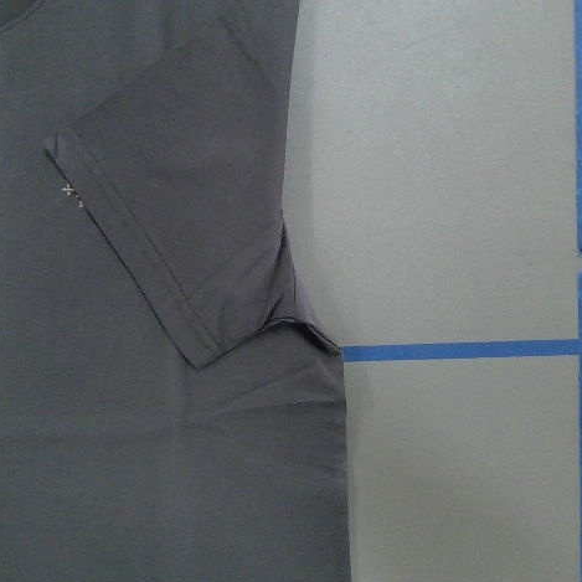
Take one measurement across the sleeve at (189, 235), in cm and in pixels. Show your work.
Real span: about 19.7 cm
Edge pixels: (168, 52), (205, 363)
Span in pixels = sqrt((205 - 168)^2 + (363 - 52)^2) = 313 px
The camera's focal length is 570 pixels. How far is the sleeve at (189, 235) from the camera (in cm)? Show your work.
Depth = focal length * real span / span in pixels = 570 * 19.7 / 313 = 35.9 cm
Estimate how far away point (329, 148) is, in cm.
35.8
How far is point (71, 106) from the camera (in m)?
0.363
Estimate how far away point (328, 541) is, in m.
0.366
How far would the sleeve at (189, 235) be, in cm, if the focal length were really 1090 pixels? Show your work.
Depth = focal length * real span / span in pixels = 1090 * 19.7 / 313 = 68.6 cm
